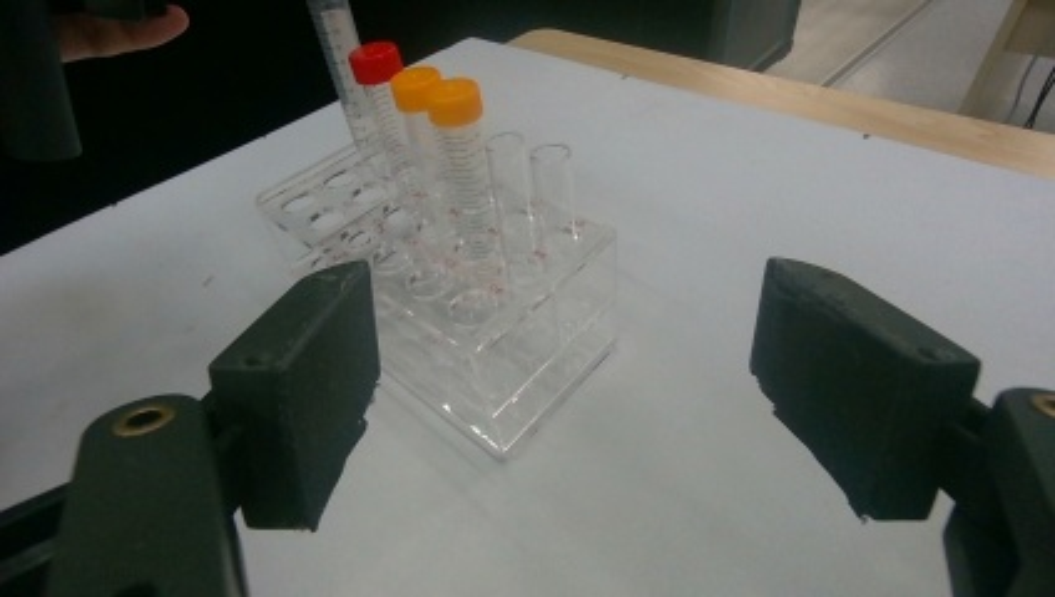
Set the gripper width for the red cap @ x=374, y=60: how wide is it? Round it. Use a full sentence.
The red cap @ x=374, y=60 is approximately 2 centimetres in width.
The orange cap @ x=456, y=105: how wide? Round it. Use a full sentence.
Edge to edge, the orange cap @ x=456, y=105 spans 2 centimetres.
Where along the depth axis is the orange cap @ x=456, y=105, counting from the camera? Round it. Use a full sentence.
From the look of it, the orange cap @ x=456, y=105 is 20 centimetres from the camera.
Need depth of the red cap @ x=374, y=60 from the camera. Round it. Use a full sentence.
The red cap @ x=374, y=60 is at a depth of 22 centimetres.
